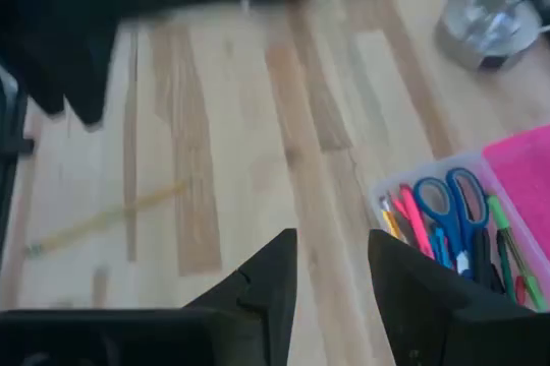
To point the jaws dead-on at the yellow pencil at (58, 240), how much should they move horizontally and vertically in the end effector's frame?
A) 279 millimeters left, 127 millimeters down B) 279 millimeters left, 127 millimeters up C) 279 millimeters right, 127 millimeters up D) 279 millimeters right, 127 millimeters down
A
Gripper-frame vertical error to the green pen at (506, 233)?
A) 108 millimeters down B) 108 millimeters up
A
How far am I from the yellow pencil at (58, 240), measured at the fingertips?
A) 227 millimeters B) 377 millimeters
B
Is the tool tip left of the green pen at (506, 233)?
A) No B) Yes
B
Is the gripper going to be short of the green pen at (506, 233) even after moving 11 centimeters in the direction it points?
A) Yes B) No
A
